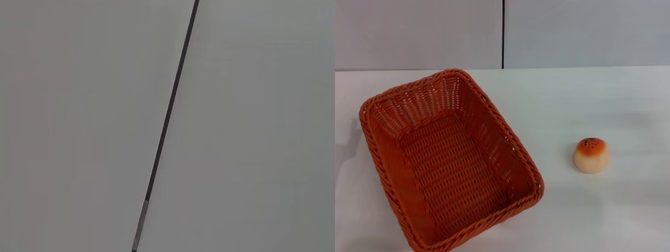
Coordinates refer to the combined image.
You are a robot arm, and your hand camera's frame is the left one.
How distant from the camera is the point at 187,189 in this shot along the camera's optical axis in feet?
1.215

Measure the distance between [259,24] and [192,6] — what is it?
65mm

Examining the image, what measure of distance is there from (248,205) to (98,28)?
0.669 ft

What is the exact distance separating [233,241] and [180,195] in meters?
0.060

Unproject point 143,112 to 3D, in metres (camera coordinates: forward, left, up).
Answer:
(0.367, 0.021, 0.012)

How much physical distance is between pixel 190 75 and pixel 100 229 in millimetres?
158

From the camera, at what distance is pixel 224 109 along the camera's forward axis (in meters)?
0.381

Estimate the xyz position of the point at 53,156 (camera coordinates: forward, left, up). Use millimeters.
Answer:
(346, 94, -25)

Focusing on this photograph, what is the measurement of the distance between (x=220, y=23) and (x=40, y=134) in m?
0.190

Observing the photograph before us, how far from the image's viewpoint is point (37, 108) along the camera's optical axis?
35.0 centimetres

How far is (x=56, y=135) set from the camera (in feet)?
1.143

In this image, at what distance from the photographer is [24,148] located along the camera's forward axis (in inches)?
13.59

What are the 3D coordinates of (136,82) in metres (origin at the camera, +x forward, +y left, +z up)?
(0.370, 0.028, 0.038)

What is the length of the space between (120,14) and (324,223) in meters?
0.258

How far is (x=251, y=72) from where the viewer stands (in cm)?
38.5

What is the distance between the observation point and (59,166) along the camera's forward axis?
1.134 ft

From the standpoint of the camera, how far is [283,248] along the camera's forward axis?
0.359 m

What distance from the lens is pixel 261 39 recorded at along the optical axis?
0.389 m
